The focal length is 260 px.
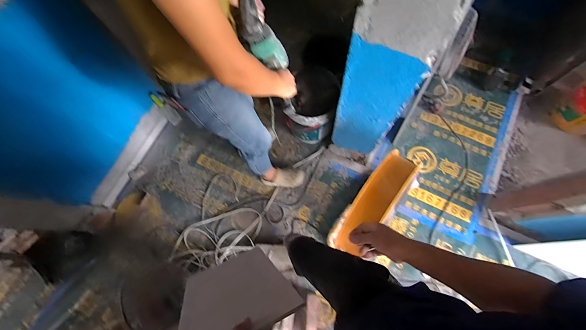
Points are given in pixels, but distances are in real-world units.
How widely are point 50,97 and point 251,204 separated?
102.1cm

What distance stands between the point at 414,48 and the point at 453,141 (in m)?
1.149

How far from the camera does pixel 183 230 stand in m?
1.517

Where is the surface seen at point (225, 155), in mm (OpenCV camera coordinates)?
(-424, -59, 1639)

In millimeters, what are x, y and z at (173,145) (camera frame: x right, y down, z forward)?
(-763, -125, 1674)

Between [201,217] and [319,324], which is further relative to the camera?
[201,217]

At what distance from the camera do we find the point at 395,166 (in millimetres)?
1144

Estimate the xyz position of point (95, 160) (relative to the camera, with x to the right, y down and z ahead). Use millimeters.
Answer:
(-1056, -23, 1404)

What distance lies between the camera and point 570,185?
1.056m

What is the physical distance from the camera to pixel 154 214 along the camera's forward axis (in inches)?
61.04

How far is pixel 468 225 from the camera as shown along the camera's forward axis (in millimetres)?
1448

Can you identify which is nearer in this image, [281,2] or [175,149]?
[175,149]

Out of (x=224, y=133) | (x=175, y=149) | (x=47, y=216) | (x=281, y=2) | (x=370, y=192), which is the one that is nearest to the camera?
(x=224, y=133)

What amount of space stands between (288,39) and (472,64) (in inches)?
51.66

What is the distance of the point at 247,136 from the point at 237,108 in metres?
0.141

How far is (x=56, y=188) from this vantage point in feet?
4.166

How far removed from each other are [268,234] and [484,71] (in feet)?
5.646

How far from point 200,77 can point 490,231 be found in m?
1.620

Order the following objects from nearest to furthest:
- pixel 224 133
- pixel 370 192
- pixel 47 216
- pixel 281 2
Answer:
pixel 224 133 < pixel 370 192 < pixel 47 216 < pixel 281 2

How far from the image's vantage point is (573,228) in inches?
42.93

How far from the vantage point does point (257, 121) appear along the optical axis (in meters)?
1.065

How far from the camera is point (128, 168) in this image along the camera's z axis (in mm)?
1580

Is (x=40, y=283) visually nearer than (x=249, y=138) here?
No
